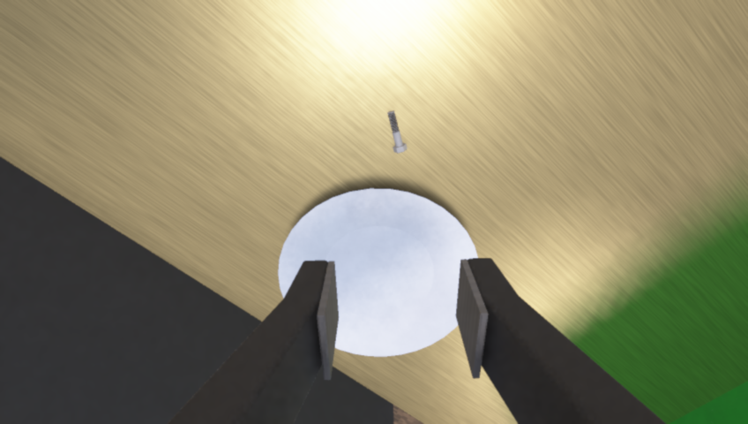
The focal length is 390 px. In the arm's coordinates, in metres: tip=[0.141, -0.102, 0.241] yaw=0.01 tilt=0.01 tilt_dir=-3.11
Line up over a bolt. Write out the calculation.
Bolt: pixel (396, 133)
Spot straight below the gripper: (387, 123)
Offset right in the picture ≈ 0.007 m
Offset up in the picture ≈ -0.006 m
Picture right, in the arm's axes = (cos(yaw), sin(yaw)) = (cos(0.01), sin(0.01)) = (1.000, 0.010)
Picture up, in the arm's axes = (-sin(yaw), cos(yaw)) = (-0.010, 1.000)
Move = offset right · picture right + offset up · picture up = 0.007 · (1.000, 0.010) + (-0.006) · (-0.010, 1.000) = (0.007, -0.006) m
Goal = tip + move = (0.141, -0.102) + (0.007, -0.006) = (0.148, -0.108) m
Distance to move = √(0.007² + (-0.006)²) = 0.009 m
Lined up to begin with (within 0.02 m)? 0.009 < 0.02, so yes
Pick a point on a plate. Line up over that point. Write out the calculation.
Plate: pixel (384, 268)
Spot straight below the gripper: (387, 123)
Offset right in the picture ≈ -0.004 m
Offset up in the picture ≈ -0.131 m
Picture right, in the arm's axes = (cos(yaw), sin(yaw)) = (cos(0.01), sin(0.01)) = (1.000, 0.010)
Picture up, in the arm's axes = (-sin(yaw), cos(yaw)) = (-0.010, 1.000)
Move = offset right · picture right + offset up · picture up = -0.004 · (1.000, 0.010) + (-0.131) · (-0.010, 1.000) = (-0.003, -0.131) m
Goal = tip + move = (0.141, -0.102) + (-0.003, -0.131) = (0.138, -0.233) m
Distance to move = √((-0.003)² + (-0.131)²) = 0.131 m
Lined up to begin with (within 0.02 m)? 0.131 ≥ 0.02, so no
